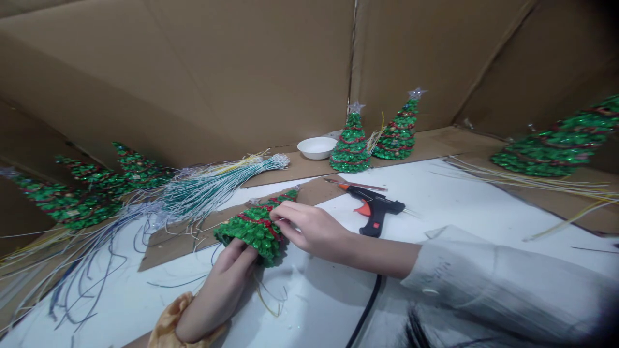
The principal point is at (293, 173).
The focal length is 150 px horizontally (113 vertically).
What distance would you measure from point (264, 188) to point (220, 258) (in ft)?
0.71

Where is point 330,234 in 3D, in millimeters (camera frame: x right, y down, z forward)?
(41, 91, 171)

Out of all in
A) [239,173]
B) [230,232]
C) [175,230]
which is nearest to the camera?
[230,232]

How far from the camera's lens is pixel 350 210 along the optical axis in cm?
28.8

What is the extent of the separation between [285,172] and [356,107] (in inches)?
10.06

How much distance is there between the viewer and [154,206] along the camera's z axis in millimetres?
368

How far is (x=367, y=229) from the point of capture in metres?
0.24

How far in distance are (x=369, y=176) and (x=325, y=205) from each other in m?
0.15

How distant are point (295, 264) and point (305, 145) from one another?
36.8 cm

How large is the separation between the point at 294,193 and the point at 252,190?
12.9cm

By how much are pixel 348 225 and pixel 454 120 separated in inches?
23.54

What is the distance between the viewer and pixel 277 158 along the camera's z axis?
43.1cm

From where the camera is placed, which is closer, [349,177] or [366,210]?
[366,210]

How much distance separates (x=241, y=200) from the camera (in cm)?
36.1

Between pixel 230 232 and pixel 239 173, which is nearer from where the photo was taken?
pixel 230 232

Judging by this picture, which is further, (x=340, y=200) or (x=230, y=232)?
(x=340, y=200)

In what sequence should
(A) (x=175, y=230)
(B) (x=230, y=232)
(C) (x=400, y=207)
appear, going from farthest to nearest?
(A) (x=175, y=230) > (C) (x=400, y=207) > (B) (x=230, y=232)

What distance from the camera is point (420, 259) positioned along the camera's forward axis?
6.08 inches

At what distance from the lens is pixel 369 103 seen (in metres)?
0.42

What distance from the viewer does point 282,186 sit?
1.257 ft

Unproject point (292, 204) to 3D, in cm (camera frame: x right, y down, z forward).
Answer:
(-0.2, 5.6, 20.4)

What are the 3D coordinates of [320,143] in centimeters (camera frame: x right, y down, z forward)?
(7.9, -11.8, 44.8)

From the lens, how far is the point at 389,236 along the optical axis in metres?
0.24
